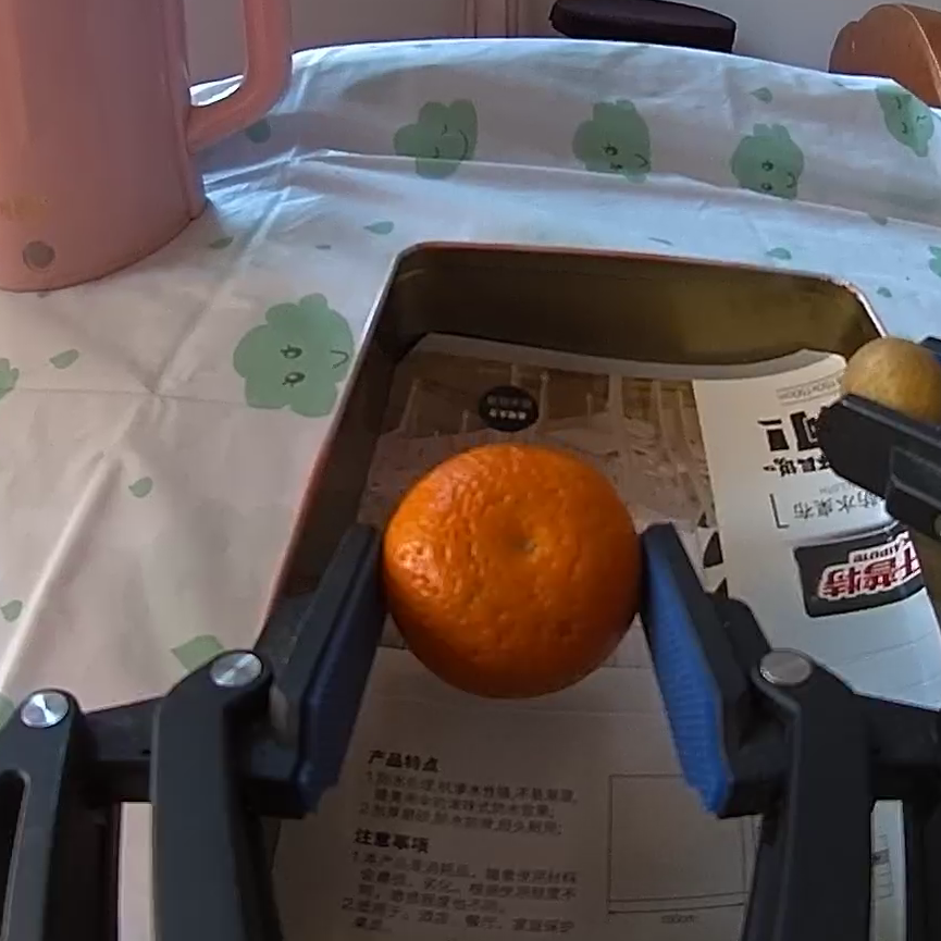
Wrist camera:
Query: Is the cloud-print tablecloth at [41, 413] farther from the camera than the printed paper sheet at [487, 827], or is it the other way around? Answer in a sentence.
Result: The farther one is the cloud-print tablecloth.
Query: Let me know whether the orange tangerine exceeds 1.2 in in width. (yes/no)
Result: Yes
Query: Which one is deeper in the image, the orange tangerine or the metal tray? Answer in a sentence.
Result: The metal tray lies farther out.
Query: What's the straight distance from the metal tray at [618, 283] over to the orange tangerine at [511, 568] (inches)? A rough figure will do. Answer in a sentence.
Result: I get 5 in.
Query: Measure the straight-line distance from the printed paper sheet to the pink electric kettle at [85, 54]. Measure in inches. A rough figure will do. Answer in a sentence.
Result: My estimate is 12 in.
